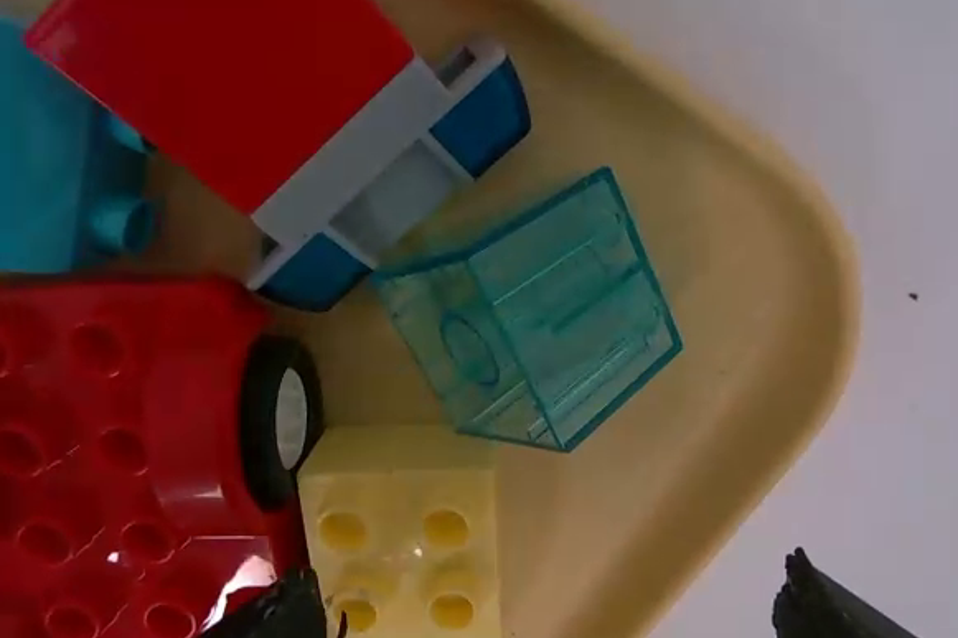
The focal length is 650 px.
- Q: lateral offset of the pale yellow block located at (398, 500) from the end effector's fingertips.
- left: 24 mm
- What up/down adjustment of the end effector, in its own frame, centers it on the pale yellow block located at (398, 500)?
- up: 8 mm
